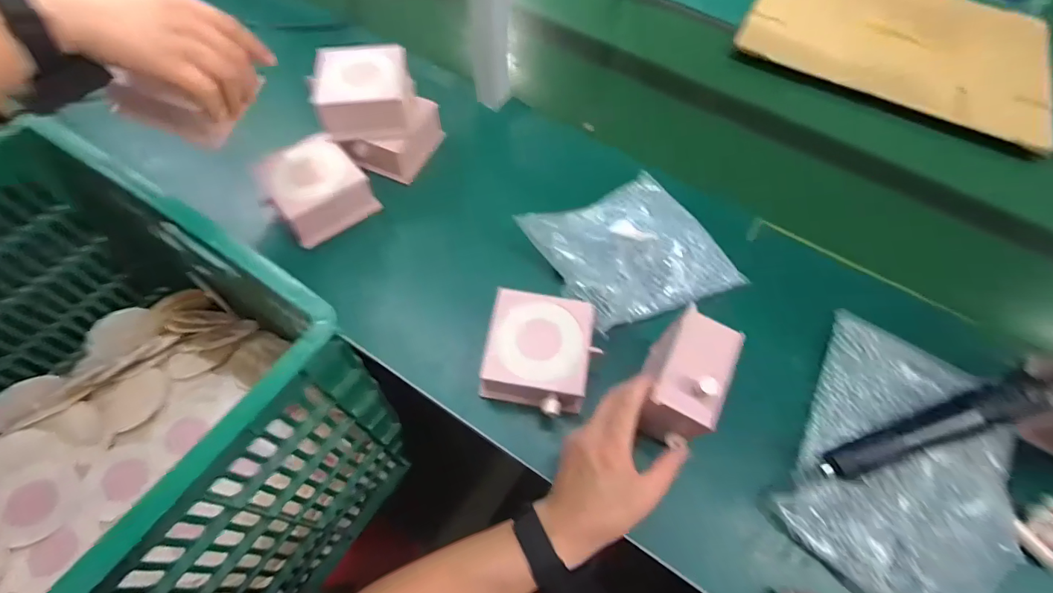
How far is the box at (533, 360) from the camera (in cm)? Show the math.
Edge pixels: (572, 299), (546, 415)
Real size ≈ 12.5 cm
Apparent size = √((572 − 546)² + (415 − 299)²) = 119 px
Focal length ≈ 470 px
Depth = focal length × real size / apparent size = 470 × 12.5 / 119 = 49.4 cm
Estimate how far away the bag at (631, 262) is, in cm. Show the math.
Edge pixels: (514, 217), (747, 282)
Real size ≈ 29.1 cm
Apparent size = √((747 − 514)² + (282 − 217)²) = 242 px
Depth = focal length × real size / apparent size = 470 × 29.1 / 242 = 56.5 cm
